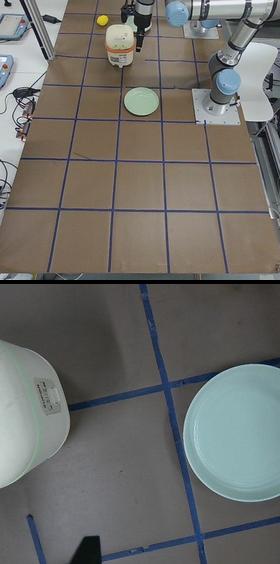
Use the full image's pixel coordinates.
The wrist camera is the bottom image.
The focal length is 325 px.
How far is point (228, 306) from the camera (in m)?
0.474
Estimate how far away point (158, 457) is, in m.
0.497
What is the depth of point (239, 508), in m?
0.509
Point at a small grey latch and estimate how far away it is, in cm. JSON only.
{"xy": [48, 395], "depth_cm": 38.7}
